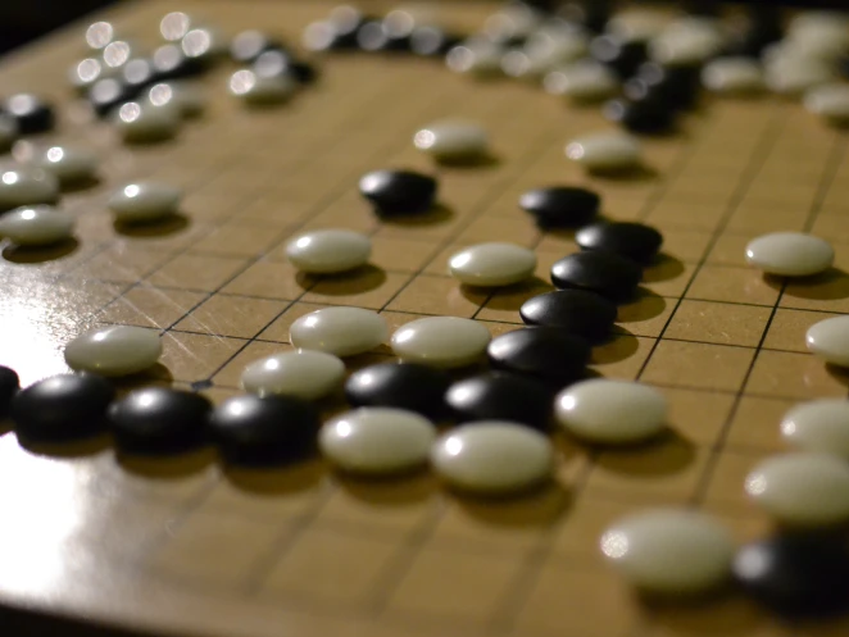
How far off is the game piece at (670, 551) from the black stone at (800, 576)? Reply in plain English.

Best guess: 0.022 m.

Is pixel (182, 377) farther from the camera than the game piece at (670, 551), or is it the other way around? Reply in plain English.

That would be pixel (182, 377).

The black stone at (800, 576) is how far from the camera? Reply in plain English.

About 0.272 m from the camera.

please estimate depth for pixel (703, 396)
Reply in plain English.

Maybe 0.337 m.

